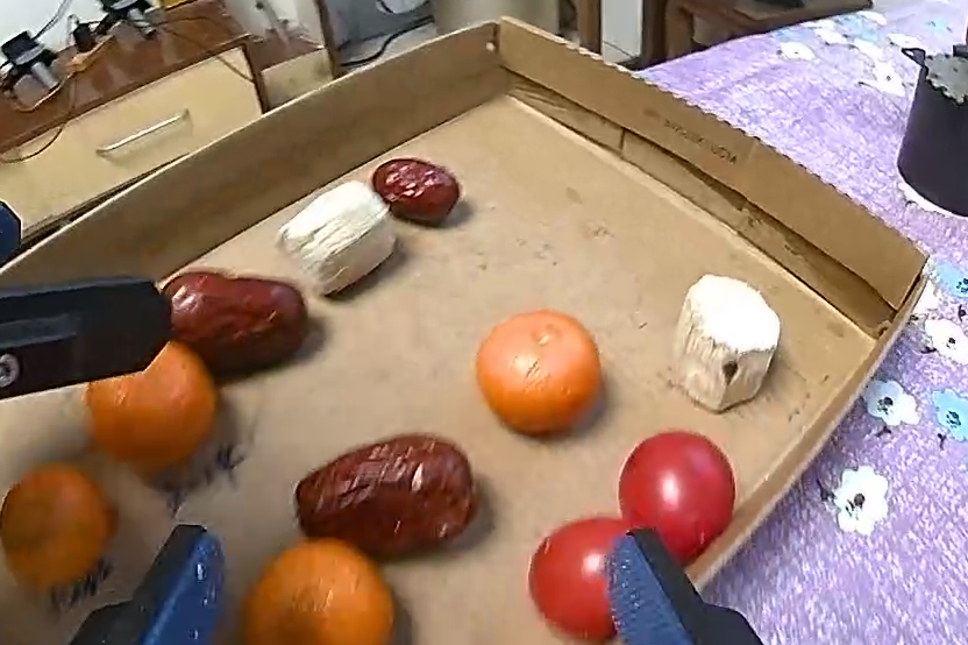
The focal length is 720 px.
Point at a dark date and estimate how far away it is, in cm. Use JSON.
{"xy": [241, 324], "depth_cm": 20.5}
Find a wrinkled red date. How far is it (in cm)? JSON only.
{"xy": [390, 497], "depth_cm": 16.5}
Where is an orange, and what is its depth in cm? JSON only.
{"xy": [319, 608], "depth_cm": 14.6}
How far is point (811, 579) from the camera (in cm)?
16.1
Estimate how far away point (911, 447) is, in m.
0.18
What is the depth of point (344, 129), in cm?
27.2
